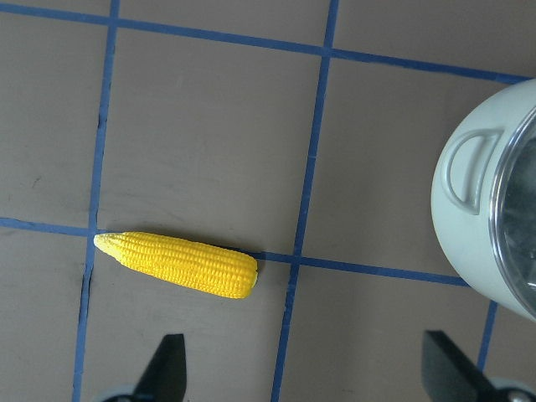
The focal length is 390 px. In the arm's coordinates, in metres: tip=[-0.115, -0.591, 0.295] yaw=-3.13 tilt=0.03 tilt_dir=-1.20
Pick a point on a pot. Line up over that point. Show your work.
Pot: pixel (484, 176)
Going straight down, the gripper lands at: (283, 231)
Error right in the picture ≈ 0.163 m
Error up in the picture ≈ 0.064 m
Picture right, in the arm's axes = (cos(yaw), sin(yaw)) = (cos(-3.13), sin(-3.13)) = (-1.000, -0.012)
Picture up, in the arm's axes = (-sin(yaw), cos(yaw)) = (0.012, -1.000)
Move = error right × picture right + error up × picture up = 0.163 × (-1.000, -0.012) + 0.064 × (0.012, -1.000) = (-0.162, -0.066) m
Goal = tip + move = (-0.115, -0.591) + (-0.162, -0.066) = (-0.277, -0.657) m
Length of the move = √((-0.162)² + (-0.066)²) = 0.175 m
Lined up already (within 0.02 m)? 0.175 ≥ 0.02, so no
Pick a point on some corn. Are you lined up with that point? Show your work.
Corn: pixel (207, 268)
Going straight down, the gripper lands at: (283, 231)
Error right in the picture ≈ -0.082 m
Error up in the picture ≈ -0.032 m
Picture right, in the arm's axes = (cos(yaw), sin(yaw)) = (cos(-3.13), sin(-3.13)) = (-1.000, -0.012)
Picture up, in the arm's axes = (-sin(yaw), cos(yaw)) = (0.012, -1.000)
Move = error right × picture right + error up × picture up = -0.082 × (-1.000, -0.012) + (-0.032) × (0.012, -1.000) = (0.082, 0.033) m
Goal = tip + move = (-0.115, -0.591) + (0.082, 0.033) = (-0.033, -0.558) m
Length of the move = √(0.082² + 0.033²) = 0.088 m
Lined up (within 0.02 m)? 0.088 ≥ 0.02, so no
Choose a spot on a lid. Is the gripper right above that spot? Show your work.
Lid: pixel (512, 218)
Going straight down, the gripper lands at: (283, 231)
Error right in the picture ≈ 0.241 m
Error up in the picture ≈ 0.017 m
Picture right, in the arm's axes = (cos(yaw), sin(yaw)) = (cos(-3.13), sin(-3.13)) = (-1.000, -0.012)
Picture up, in the arm's axes = (-sin(yaw), cos(yaw)) = (0.012, -1.000)
Move = error right × picture right + error up × picture up = 0.241 × (-1.000, -0.012) + 0.017 × (0.012, -1.000) = (-0.241, -0.020) m
Goal = tip + move = (-0.115, -0.591) + (-0.241, -0.020) = (-0.356, -0.611) m
Length of the move = √((-0.241)² + (-0.020)²) = 0.242 m
Lined up (within 0.02 m)? 0.242 ≥ 0.02, so no
